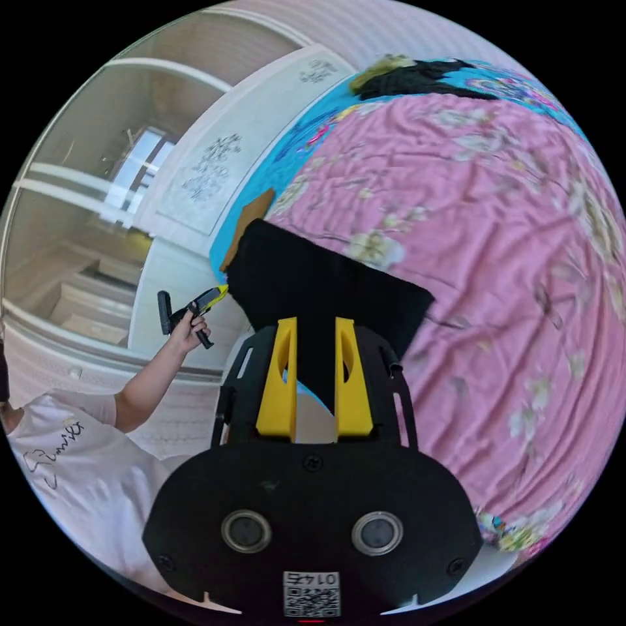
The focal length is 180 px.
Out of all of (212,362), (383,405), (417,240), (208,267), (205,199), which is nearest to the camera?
(383,405)

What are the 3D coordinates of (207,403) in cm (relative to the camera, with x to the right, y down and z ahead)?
(-80.5, 67.3, 121.3)

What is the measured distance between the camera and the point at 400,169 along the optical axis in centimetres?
25.5

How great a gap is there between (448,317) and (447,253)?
81 mm

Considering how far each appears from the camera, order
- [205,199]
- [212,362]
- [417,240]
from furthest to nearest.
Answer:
[212,362]
[205,199]
[417,240]

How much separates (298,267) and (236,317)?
1223 millimetres

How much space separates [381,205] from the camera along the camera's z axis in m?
0.266

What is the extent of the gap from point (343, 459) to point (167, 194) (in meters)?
1.225

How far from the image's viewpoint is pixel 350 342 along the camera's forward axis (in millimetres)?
95

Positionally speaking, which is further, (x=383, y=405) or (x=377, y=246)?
(x=377, y=246)

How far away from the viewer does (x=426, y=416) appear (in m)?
0.166

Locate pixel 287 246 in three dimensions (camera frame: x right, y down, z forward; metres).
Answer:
(-0.052, -0.157, 0.390)

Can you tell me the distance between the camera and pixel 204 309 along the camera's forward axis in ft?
1.337

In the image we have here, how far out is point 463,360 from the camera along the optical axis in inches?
6.06

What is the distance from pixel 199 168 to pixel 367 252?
1.080 m

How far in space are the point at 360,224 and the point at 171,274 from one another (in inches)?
47.93

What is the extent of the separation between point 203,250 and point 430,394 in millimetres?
1230

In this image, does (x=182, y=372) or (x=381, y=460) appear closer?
(x=381, y=460)

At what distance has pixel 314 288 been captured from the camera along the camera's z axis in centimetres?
30.9

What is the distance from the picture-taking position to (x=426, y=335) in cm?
19.0

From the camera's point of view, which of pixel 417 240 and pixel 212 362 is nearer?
pixel 417 240

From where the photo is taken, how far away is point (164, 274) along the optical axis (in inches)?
37.36

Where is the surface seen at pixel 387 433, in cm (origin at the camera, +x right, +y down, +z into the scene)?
(2.7, 4.1, 5.5)
